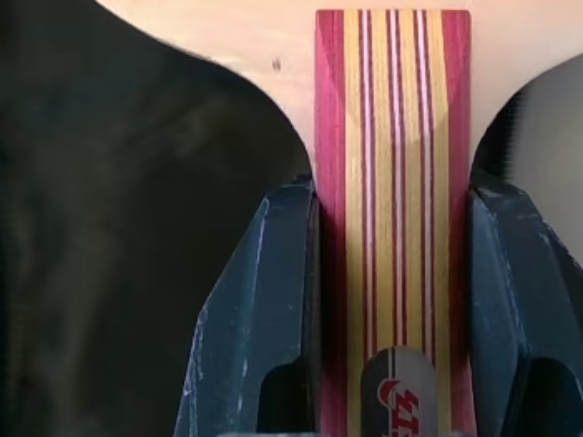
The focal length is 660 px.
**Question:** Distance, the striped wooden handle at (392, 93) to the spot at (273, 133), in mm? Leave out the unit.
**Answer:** 62

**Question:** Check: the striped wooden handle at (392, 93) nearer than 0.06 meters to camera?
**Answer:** No.

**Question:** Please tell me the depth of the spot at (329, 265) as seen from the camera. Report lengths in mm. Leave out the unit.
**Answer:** 109

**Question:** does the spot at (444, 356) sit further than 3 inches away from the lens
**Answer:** Yes.

